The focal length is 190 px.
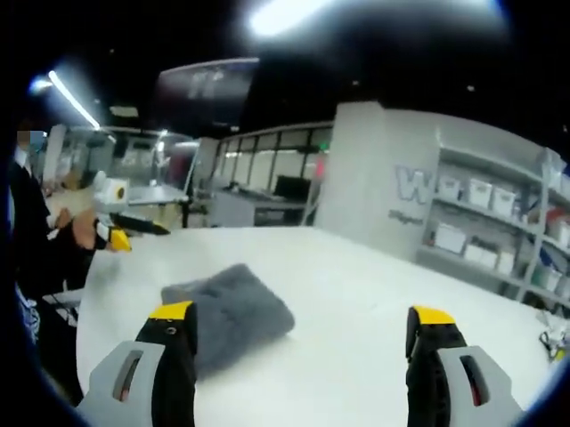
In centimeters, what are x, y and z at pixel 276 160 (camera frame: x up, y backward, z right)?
(150.3, -442.6, -50.5)

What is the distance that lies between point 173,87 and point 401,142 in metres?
2.713

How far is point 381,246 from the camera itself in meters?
2.502

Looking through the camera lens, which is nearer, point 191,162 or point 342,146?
point 191,162

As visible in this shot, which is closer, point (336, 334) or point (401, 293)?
point (336, 334)

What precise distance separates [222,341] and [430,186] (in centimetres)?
268.6

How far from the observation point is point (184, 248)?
0.521 m

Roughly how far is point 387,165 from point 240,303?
2718mm

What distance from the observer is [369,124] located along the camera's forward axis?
244.9cm

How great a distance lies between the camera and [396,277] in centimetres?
63.4

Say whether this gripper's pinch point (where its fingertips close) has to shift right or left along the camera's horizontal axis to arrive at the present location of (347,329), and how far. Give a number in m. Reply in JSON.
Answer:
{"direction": "right", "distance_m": 0.090}

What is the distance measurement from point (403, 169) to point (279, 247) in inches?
91.59

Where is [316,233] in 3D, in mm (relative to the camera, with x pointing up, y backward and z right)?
(-70, -1134, 117)

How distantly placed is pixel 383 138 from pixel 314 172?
3.901 ft

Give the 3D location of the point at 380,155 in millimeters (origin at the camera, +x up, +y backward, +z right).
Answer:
(977, -2448, 1221)

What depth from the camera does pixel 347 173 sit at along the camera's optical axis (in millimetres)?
2708

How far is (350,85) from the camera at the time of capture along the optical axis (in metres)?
2.220

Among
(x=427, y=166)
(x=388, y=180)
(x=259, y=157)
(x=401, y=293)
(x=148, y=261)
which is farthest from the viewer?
(x=259, y=157)

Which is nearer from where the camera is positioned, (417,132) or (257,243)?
(257,243)

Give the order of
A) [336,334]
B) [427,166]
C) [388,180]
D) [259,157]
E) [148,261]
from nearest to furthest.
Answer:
[336,334] → [148,261] → [427,166] → [388,180] → [259,157]

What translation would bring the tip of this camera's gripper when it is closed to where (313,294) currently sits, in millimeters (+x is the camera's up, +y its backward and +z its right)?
(-126, -322, 31)

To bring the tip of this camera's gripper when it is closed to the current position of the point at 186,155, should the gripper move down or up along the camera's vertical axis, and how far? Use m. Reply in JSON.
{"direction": "up", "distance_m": 0.340}

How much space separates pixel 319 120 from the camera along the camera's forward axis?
343.9cm

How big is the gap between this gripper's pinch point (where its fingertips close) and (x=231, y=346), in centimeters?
15.0

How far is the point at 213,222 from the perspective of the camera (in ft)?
9.744

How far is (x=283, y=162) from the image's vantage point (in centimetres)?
429.7

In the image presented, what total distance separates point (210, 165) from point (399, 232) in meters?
5.606
